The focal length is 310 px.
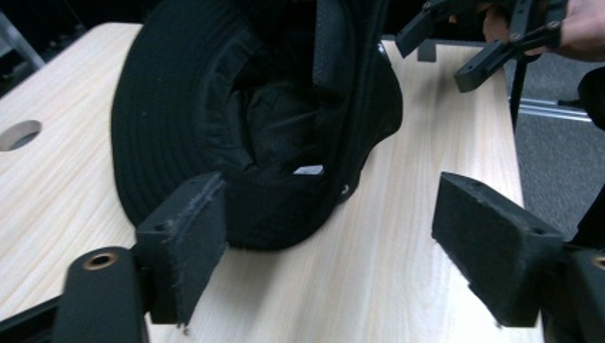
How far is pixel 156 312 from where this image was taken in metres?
0.071

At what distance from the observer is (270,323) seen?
0.206 meters

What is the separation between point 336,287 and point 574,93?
1.539 metres

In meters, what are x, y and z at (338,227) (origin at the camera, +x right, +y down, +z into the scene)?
(0.030, 0.045, 0.245)

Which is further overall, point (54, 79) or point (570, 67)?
point (570, 67)

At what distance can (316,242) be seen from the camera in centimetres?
23.9

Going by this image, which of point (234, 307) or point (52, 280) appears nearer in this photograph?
point (234, 307)

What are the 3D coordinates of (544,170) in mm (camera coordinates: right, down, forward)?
(820, 0, 1031)

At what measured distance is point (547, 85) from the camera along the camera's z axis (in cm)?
128.6

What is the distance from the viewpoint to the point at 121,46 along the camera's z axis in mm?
454

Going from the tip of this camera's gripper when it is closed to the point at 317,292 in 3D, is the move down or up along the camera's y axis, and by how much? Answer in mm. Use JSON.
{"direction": "down", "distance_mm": 78}

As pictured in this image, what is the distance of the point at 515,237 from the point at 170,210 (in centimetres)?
8.0

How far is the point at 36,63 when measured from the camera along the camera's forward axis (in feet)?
4.822

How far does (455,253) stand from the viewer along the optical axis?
0.296ft

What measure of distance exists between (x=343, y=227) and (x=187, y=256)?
18.4 centimetres

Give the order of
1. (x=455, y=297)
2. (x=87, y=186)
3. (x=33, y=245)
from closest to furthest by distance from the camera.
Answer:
(x=455, y=297) → (x=33, y=245) → (x=87, y=186)

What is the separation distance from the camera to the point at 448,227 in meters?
0.093

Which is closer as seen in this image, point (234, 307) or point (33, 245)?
point (234, 307)

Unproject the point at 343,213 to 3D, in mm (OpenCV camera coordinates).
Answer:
(34, 35, 252)

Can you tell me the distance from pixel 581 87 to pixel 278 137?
0.311m

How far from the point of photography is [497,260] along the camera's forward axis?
73 millimetres

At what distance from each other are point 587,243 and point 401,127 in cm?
34.7

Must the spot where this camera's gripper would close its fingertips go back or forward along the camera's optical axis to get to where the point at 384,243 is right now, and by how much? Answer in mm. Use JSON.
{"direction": "forward", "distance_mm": 121}

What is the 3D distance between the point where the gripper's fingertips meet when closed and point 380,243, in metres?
0.140

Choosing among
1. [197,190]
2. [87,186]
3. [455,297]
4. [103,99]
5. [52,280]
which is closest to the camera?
[197,190]

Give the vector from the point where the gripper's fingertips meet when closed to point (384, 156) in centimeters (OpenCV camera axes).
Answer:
(6.6, -2.0, 17.3)

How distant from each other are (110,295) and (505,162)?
0.304 metres
